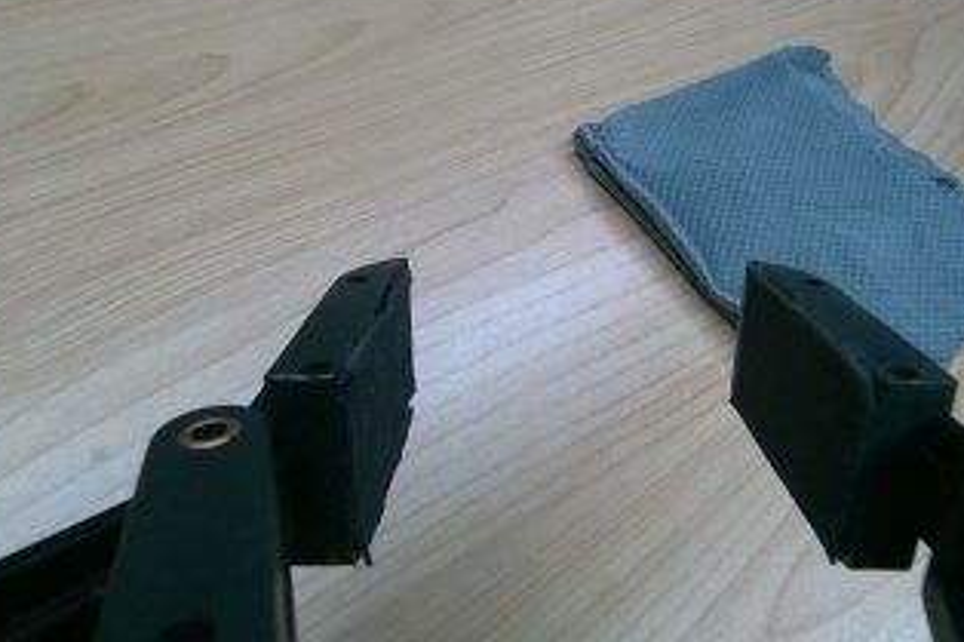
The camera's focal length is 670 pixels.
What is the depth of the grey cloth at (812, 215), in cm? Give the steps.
Real span ≈ 12.2 cm
Edges: (670, 93), (962, 343)
Span in pixels = sqrt((962 - 670)^2 + (343 - 93)^2) = 384 px
Distance from the camera = focal length * real span / span in pixels = 670 * 12.2 / 384 = 21.3 cm
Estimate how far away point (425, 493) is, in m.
0.149
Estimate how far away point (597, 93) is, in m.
0.242
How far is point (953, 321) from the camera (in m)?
0.203
